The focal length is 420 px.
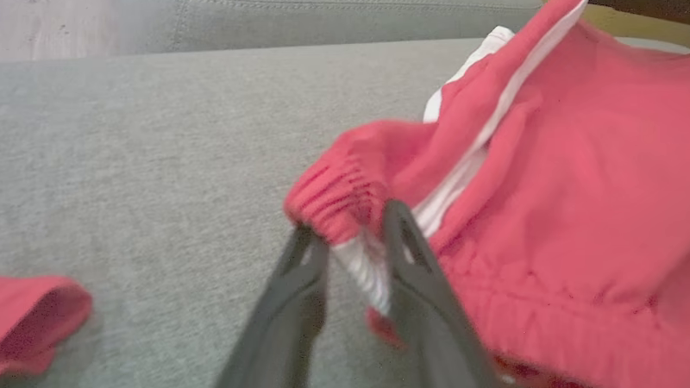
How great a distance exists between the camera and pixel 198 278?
13.5 centimetres

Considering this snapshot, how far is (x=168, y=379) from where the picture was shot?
0.113m

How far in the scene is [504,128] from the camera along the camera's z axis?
0.541 ft

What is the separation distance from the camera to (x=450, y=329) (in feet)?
0.226

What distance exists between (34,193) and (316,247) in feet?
0.392

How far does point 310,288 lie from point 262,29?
40.6cm

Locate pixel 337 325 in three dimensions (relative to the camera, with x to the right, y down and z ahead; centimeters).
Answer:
(-0.2, 4.1, 13.1)

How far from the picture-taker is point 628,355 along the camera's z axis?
8.9 centimetres

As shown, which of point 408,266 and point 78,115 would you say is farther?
point 78,115

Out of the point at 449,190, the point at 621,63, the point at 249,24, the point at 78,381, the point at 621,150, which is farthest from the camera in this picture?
the point at 249,24

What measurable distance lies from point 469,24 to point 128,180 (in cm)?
50.6

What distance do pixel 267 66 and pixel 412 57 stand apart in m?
0.103

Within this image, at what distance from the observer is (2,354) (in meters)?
0.095

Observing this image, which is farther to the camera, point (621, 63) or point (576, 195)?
point (621, 63)

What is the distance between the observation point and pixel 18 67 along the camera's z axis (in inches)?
8.22

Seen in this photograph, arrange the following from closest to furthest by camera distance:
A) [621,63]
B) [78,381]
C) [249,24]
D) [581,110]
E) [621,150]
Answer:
1. [78,381]
2. [621,150]
3. [581,110]
4. [621,63]
5. [249,24]

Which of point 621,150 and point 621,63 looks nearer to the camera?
point 621,150

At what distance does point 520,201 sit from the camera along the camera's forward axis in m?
0.142

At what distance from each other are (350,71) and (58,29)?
3.008ft

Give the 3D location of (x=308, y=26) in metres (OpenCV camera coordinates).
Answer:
(-0.039, -0.181, 0.449)

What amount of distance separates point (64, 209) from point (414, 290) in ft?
0.420

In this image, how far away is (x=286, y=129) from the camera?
19.9 cm

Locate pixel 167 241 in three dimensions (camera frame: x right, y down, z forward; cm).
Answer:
(-5.9, 1.6, 14.2)
